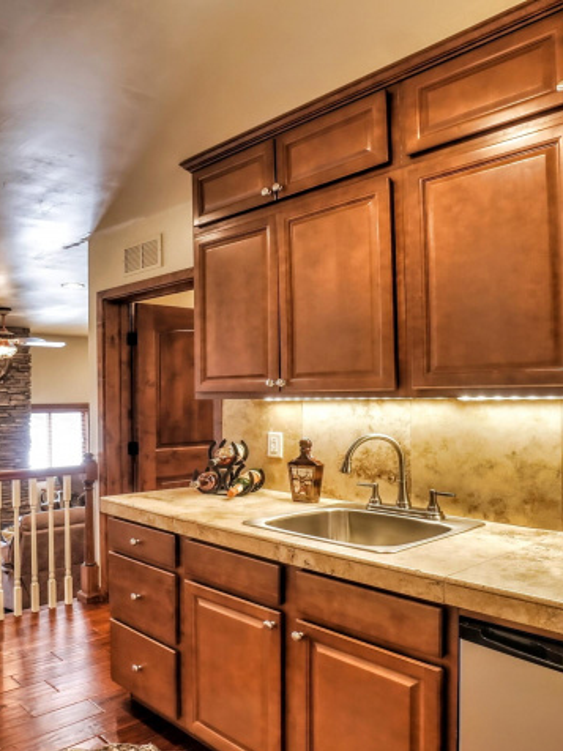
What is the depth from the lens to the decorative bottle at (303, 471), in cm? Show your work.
Edge pixels: (305, 438), (305, 503)
Real size parallel to the image plane ≈ 25.4 cm
Apparent size = 503 - 438 = 65 px
Focal length ≈ 650 px
Depth = focal length · real size / apparent size = 650 · 25.4 / 65 = 254.0 cm
